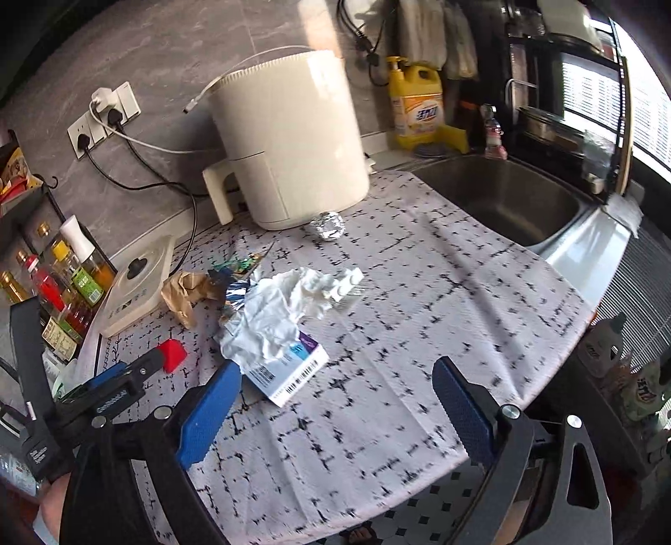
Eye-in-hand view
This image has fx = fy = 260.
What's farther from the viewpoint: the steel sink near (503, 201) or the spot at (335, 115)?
the steel sink near (503, 201)
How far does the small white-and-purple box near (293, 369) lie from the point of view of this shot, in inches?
8.0 inches
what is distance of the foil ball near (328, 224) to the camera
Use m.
0.333 meters
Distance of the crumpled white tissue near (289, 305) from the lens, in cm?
26.8 centimeters
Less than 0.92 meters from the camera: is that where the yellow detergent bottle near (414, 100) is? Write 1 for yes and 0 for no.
1
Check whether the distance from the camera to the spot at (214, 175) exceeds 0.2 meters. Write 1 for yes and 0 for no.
1
